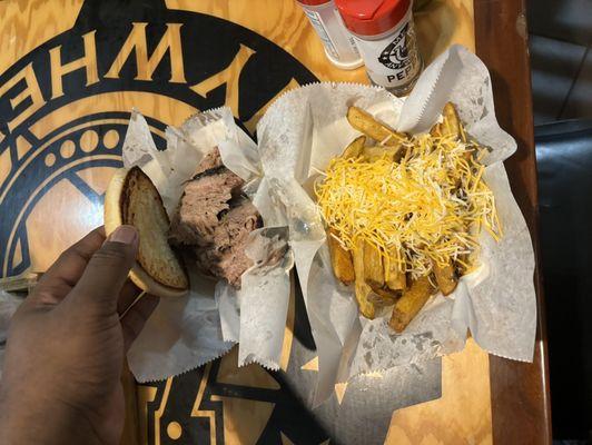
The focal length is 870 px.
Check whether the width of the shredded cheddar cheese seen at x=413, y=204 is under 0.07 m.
no
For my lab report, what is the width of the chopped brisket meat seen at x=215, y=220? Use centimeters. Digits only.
7.5
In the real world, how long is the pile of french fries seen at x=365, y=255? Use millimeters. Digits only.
156
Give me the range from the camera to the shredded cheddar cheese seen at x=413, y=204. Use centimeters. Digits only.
67.3
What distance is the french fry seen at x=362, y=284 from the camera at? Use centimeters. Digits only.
69.6
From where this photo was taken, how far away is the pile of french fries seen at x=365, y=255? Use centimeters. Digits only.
68.8
